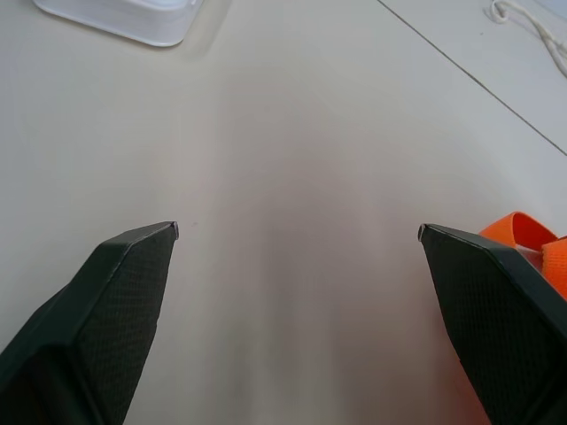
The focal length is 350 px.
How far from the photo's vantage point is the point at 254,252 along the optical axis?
0.140 m

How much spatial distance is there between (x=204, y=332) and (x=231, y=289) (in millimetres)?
19

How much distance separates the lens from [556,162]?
0.261 metres

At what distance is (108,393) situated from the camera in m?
0.062

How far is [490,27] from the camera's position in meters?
0.364

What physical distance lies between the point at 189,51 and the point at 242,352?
156 millimetres

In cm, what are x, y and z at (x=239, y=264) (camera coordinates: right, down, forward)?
(-1.5, 2.0, 13.5)

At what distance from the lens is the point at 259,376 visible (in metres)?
0.116

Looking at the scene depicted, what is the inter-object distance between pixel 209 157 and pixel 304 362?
9.4cm

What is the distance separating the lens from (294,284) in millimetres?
138

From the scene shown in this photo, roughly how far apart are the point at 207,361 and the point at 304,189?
0.087 meters

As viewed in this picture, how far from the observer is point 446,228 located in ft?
0.303

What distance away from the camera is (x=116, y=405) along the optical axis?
0.064m

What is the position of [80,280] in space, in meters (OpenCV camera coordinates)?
(-0.036, 0.012, 0.062)

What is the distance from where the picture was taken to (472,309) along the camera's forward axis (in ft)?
0.242

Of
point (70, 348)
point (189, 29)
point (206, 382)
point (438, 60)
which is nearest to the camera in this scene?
point (70, 348)

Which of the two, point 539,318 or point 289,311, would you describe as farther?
point 289,311

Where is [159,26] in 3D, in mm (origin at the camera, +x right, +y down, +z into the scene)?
(-58, -91, 169)

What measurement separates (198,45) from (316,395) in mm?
182

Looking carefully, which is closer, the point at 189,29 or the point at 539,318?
the point at 539,318

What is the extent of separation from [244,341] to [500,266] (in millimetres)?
84

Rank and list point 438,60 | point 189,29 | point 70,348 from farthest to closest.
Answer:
point 438,60, point 189,29, point 70,348

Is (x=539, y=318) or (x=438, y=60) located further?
(x=438, y=60)
